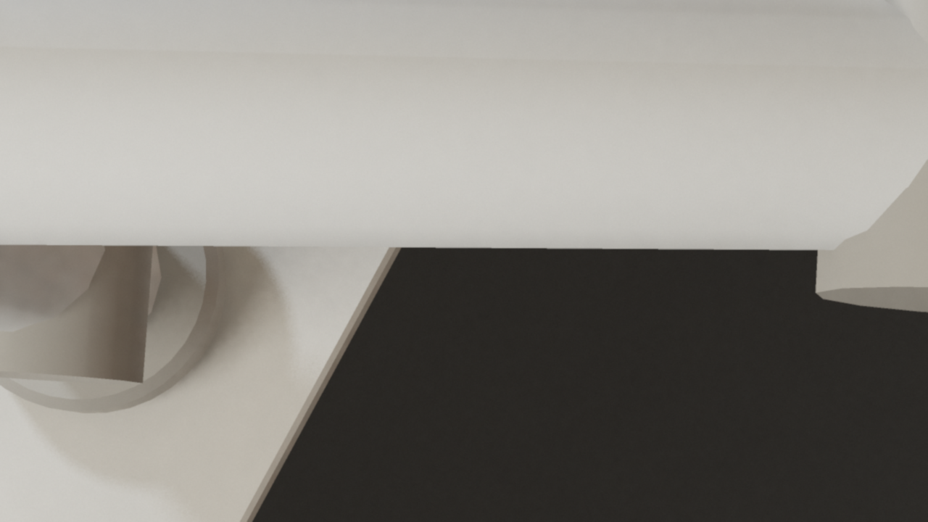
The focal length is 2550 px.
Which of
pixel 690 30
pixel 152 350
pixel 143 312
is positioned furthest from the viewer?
pixel 152 350

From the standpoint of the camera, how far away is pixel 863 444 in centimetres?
169.9

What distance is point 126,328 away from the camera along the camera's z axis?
75.8 centimetres

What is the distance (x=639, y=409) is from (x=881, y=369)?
164 mm

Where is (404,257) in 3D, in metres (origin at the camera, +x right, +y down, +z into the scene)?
(-0.040, -0.002, 1.710)

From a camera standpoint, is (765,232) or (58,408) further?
(58,408)

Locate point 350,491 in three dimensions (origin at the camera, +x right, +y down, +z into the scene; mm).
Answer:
(-76, 153, 1696)

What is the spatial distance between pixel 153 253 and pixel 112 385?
0.048 m

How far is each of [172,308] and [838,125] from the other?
1.326 ft

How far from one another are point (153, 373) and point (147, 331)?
14mm

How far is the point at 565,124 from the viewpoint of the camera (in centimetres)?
49.2

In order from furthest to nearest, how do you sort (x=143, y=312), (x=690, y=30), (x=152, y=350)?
(x=152, y=350) → (x=143, y=312) → (x=690, y=30)

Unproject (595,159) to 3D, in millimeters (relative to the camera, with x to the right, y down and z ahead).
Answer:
(26, -20, 496)

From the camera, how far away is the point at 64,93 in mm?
470

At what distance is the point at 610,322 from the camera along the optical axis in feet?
5.596

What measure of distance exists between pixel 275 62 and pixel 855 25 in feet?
0.391

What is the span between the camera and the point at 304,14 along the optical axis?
486 millimetres

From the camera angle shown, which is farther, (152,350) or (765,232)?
(152,350)

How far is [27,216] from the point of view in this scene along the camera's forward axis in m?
0.480

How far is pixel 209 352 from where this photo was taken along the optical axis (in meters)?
0.901

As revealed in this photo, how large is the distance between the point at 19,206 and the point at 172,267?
39.1 cm

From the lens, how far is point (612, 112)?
494 millimetres

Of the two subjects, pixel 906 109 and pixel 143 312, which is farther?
pixel 143 312
